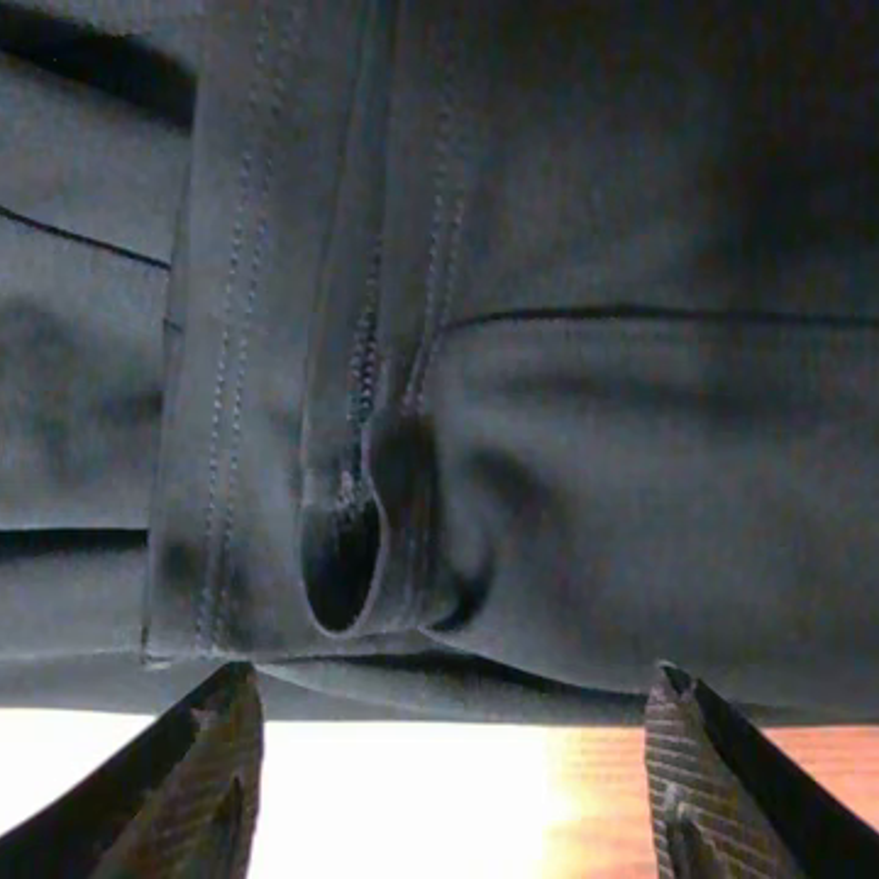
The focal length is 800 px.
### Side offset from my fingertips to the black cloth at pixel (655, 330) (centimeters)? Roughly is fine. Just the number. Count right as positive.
+3

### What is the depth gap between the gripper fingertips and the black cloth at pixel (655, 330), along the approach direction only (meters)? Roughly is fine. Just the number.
0.05

